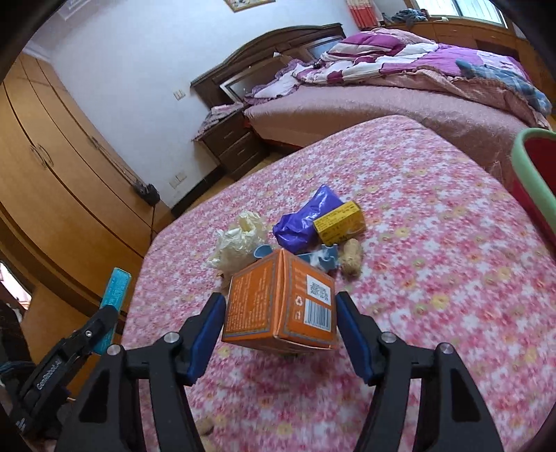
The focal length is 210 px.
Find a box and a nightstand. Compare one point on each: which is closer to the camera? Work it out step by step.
Box: at (342, 223), depth ≈ 17.0 cm
Nightstand: at (236, 146), depth ≈ 163.2 cm
Comparison: 17.0 < 163.2
Closer to the camera: box
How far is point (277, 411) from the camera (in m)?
0.119
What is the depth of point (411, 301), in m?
0.124
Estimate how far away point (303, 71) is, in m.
1.386
